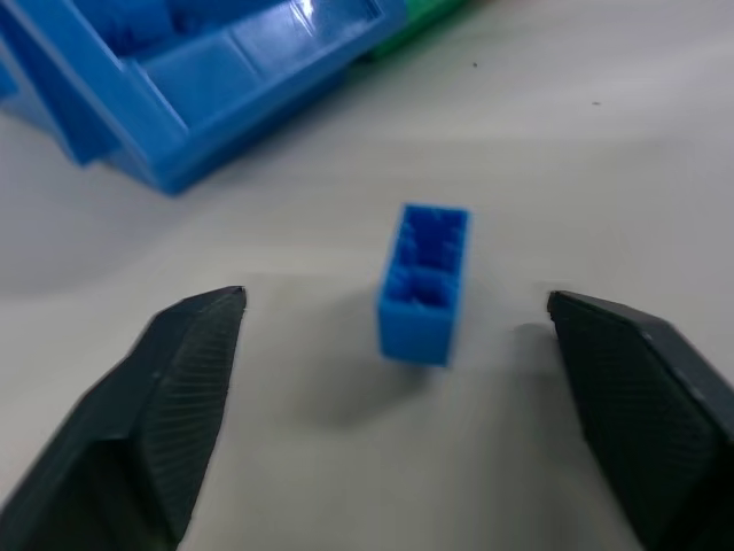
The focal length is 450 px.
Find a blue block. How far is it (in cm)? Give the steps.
Pixel: (429, 299)
Opposite edges: (409, 362), (434, 207)
Apparent size = √((434 - 409)² + (362 - 207)²) = 157 px
True size ≈ 3.8 cm
Depth = focal length · true size / apparent size = 450 · 3.8 / 157 = 10.9 cm
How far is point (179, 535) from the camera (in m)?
0.065
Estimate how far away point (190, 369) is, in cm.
7.0
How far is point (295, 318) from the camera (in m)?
0.119
